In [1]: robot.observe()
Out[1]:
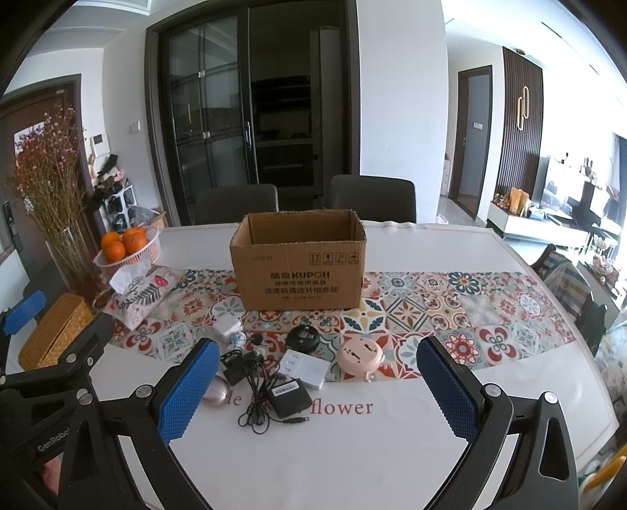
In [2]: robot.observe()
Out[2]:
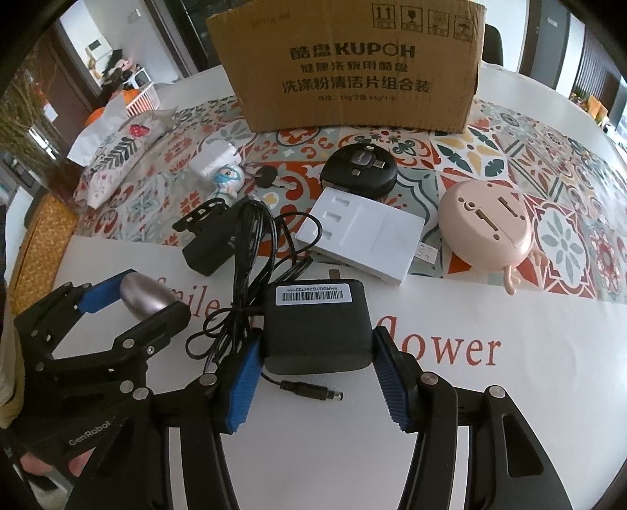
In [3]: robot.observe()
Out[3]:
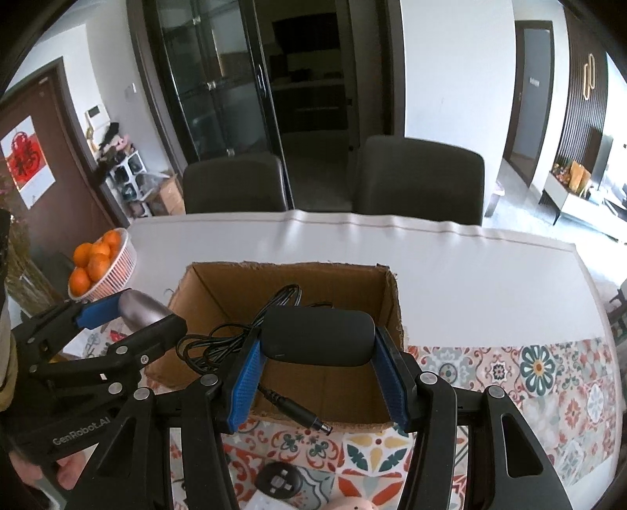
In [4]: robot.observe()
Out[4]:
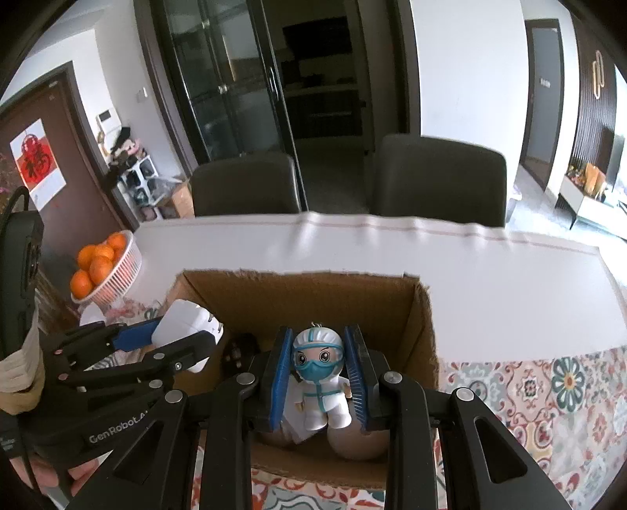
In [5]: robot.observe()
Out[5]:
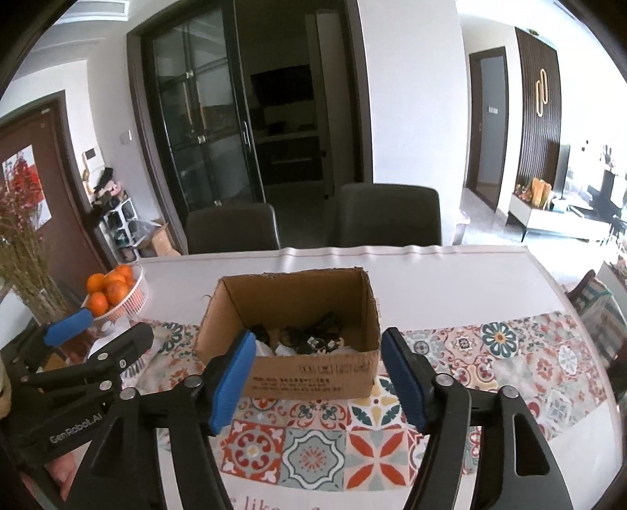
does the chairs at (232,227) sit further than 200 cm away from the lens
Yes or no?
no

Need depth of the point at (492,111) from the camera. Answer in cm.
220.2

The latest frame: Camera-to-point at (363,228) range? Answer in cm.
82.7

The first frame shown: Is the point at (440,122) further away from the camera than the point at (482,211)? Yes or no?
no

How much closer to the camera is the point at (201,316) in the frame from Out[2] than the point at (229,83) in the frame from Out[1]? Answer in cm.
107.8

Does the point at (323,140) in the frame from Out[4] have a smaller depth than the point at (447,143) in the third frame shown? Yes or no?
no

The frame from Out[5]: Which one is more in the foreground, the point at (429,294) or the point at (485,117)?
point at (429,294)

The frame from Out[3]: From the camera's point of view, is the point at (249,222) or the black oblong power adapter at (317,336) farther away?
point at (249,222)

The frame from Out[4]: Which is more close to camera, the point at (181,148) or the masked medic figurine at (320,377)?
masked medic figurine at (320,377)

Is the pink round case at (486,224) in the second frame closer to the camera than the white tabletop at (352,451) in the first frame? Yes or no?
yes

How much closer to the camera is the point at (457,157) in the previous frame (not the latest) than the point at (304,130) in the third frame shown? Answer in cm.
243.0

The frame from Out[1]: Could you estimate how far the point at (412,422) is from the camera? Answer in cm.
27.8

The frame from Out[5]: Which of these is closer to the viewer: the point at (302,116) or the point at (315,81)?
point at (315,81)

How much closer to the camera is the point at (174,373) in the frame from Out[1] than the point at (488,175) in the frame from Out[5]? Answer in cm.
266.4

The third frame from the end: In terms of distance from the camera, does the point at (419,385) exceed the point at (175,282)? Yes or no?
no

